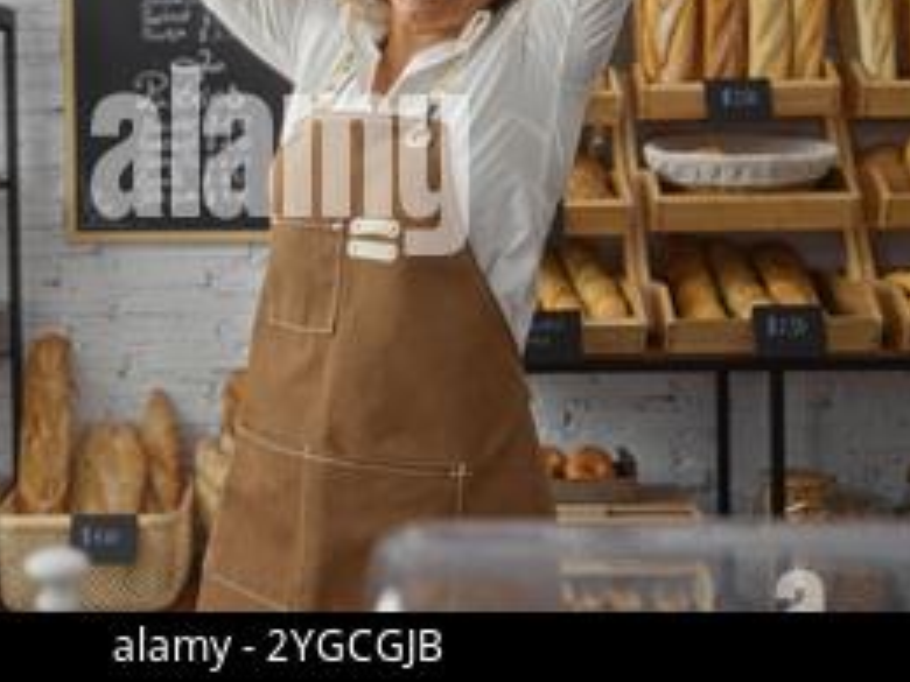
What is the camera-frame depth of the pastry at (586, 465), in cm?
342.4
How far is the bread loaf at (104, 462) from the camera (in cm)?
365.6
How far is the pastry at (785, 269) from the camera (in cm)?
334.7
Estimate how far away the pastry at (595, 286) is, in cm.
331.8
